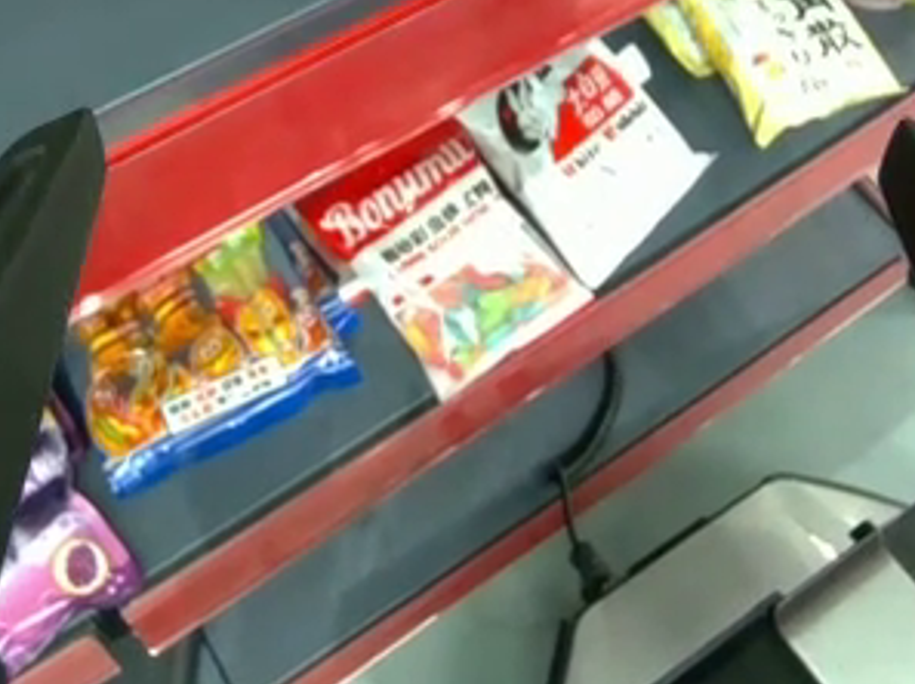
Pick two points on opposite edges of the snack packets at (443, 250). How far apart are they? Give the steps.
Actual span ≈ 10.9 cm
Endpoints: (380, 300), (507, 201)
Span in pixels = √((507 - 380)² + (300 - 201)²) = 161 px
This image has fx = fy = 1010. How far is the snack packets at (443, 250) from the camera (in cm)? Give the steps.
Depth = focal length × actual span / span in pixels = 1010 × 10.9 / 161 = 68.4 cm
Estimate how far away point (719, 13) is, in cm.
78.3
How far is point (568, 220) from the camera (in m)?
0.70
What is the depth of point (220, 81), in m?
0.27
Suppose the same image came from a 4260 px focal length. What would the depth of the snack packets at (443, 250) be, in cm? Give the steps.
Depth = focal length × actual span / span in pixels = 4260 × 10.9 / 161 = 288.4 cm
